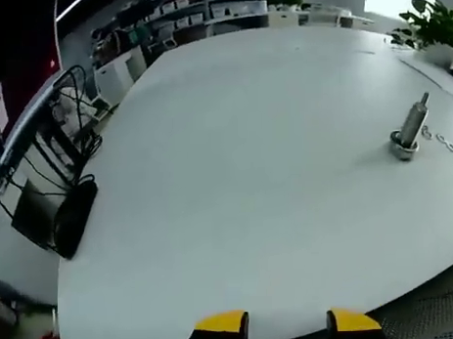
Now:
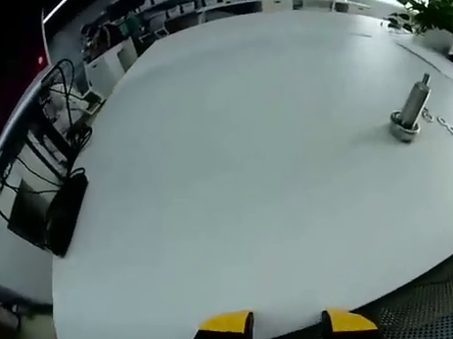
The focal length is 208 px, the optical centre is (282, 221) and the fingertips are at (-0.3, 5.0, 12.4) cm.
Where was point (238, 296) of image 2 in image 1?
[240, 301]
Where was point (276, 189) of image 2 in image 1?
[280, 204]
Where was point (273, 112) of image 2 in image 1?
[278, 130]
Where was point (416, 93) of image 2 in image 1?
[414, 113]
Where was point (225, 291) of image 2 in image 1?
[229, 297]
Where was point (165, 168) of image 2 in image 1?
[173, 180]
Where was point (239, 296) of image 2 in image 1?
[242, 301]
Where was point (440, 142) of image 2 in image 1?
[439, 159]
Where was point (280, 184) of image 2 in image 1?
[284, 200]
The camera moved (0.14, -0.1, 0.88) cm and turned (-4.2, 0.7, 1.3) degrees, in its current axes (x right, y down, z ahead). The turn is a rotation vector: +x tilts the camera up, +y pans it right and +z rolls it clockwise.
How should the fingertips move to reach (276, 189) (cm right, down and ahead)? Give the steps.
Match in image 1: (280, 204)
Lens distortion: small
With the camera's turn undone = (280, 204) rotated by (4.2, -0.7, -1.3) degrees = (277, 189)
Disparity in x = 277 - 276 = 1 px, too small to triangulate
Depth by eye: about 16.4 cm
Right of the camera = (x - centre x) * depth / focal length = (276 - 282) * 16.4 / 208 = -0.5 cm
Down from the camera = (y - centre y) * depth / focal length = (189 - 221) * 16.4 / 208 = -2.5 cm
From the fingertips = (right, down, depth) - fingertips = (-0.5, -2.5, 16.4) - (-0.3, 5.0, 12.4) = (-0.2, -7.5, 4.0) cm
Between the fingers? no
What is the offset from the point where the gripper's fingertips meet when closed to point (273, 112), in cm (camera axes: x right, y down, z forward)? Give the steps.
Match in image 1: (278, 130)
Lens distortion: too large to triangulate
Depth by eye: about 20.5 cm
Right of the camera: about -1.0 cm
Down from the camera: about -11.9 cm
From the fingertips = (right, down, depth) - fingertips = (-1.0, -11.9, 20.5) - (-0.3, 5.0, 12.4) = (-0.7, -16.9, 8.1) cm
Between the fingers? no
